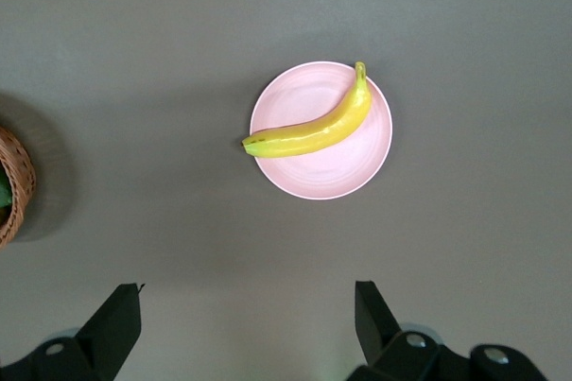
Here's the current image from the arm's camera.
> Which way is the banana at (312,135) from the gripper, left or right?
Right.
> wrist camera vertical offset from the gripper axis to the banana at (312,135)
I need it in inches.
Up: 1.9 inches.
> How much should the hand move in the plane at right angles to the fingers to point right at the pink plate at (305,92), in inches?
Right: 2.5 inches / up: 4.2 inches.
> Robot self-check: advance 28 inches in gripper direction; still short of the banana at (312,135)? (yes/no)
No.
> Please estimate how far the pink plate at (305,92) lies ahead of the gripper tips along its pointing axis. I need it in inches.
About 14.4 inches.
